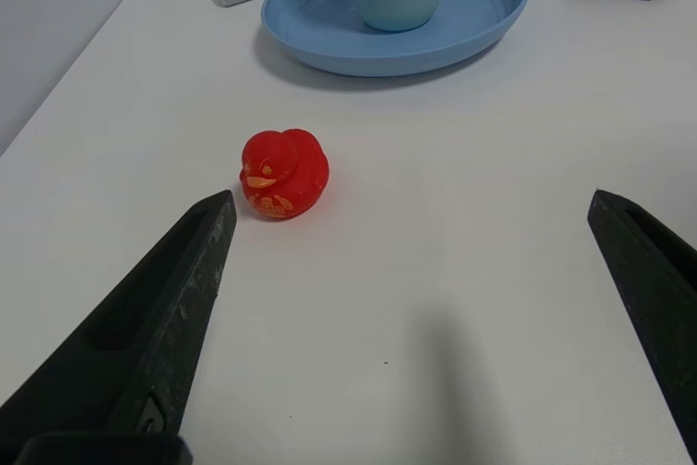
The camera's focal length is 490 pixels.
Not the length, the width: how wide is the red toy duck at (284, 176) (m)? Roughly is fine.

0.04 m

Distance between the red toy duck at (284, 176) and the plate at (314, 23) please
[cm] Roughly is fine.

21 cm

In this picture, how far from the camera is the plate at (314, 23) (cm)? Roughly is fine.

39 cm

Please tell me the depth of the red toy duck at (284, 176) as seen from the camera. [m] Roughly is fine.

0.23 m

